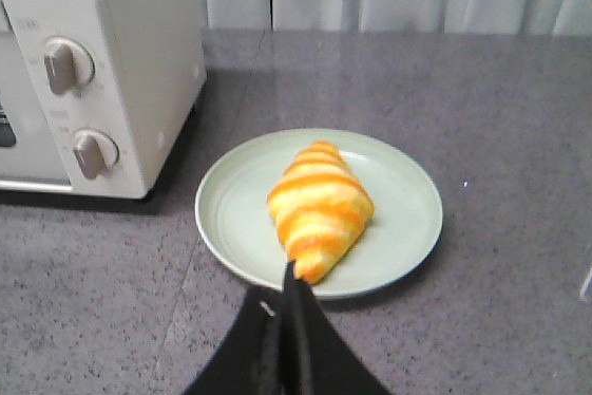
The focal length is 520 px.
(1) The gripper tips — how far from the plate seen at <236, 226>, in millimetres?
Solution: 315
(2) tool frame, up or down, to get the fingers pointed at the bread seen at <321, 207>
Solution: down
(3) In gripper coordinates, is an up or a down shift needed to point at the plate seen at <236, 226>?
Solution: down
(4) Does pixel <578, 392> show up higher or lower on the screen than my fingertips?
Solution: lower
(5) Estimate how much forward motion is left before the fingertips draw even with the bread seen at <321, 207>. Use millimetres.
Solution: 257
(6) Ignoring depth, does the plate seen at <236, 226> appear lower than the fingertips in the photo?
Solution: no
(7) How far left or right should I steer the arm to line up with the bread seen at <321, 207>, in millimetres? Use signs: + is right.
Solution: 33
